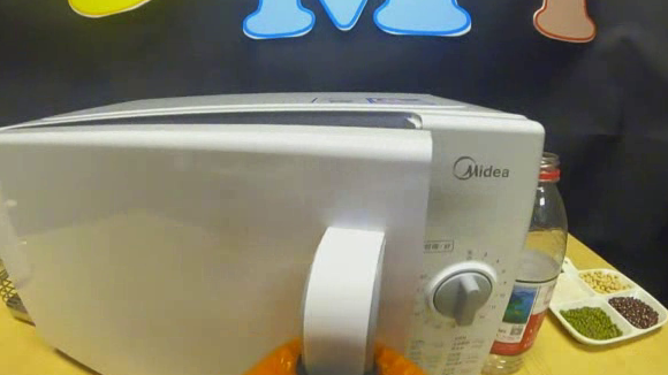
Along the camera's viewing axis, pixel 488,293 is 196 mm out.
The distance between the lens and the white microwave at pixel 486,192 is 174 mm.
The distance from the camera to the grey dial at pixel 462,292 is 191 mm.
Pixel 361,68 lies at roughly 529 mm from the camera.
